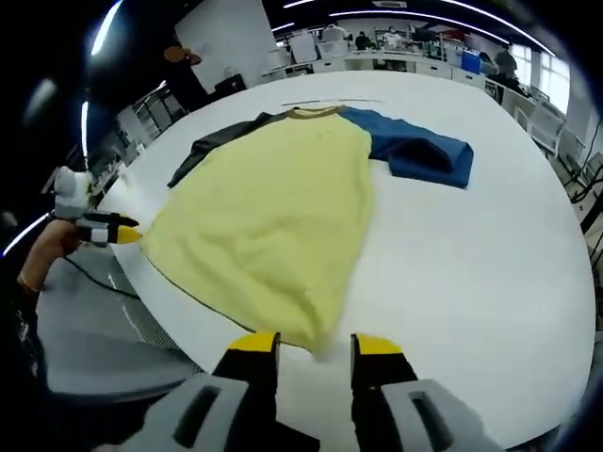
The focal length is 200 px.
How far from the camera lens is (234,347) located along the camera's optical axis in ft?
0.267

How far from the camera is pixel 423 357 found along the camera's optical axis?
0.353 feet

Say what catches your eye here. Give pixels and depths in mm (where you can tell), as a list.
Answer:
- white table (471,254): 138 mm
- yellow shirt (273,212): 216 mm
- grey chair (104,330)

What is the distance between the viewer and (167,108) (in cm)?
371.9

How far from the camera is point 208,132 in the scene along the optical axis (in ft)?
1.747

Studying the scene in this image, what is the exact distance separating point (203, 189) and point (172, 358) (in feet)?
0.864

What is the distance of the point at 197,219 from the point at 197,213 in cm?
1.7

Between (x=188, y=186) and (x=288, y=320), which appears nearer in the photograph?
(x=288, y=320)

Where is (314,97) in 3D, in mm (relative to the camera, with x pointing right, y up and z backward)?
(7, 423, -468)

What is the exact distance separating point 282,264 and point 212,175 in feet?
0.820

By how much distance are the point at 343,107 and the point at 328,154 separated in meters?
0.195

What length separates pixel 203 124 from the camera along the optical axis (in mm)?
656

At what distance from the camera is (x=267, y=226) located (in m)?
0.206

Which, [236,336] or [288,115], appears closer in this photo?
[236,336]

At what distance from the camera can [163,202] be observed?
32.7 cm

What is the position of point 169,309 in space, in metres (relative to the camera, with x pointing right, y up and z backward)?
(-0.167, -0.079, -0.178)

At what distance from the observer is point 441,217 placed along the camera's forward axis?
16.7 cm

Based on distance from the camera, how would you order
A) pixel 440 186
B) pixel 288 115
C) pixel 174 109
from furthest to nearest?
pixel 174 109, pixel 288 115, pixel 440 186
